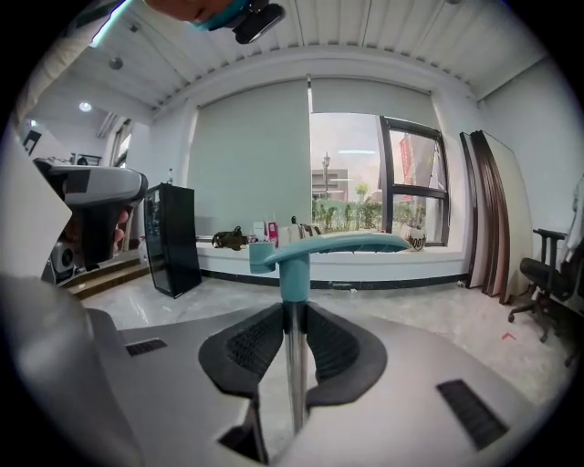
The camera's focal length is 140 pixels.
<question>Give me the depth of the spot at pixel 213,214.</question>
<answer>Roughly 168 centimeters.</answer>
<question>Give a pixel on the black cabinet, and its distance along the optical axis in centimetres.</question>
<answer>174,240, 108 centimeters</answer>
<question>Check whether the distance from the camera to the spot at pixel 392,266 is below 70 centimeters. Answer yes or no.</question>
<answer>No.</answer>
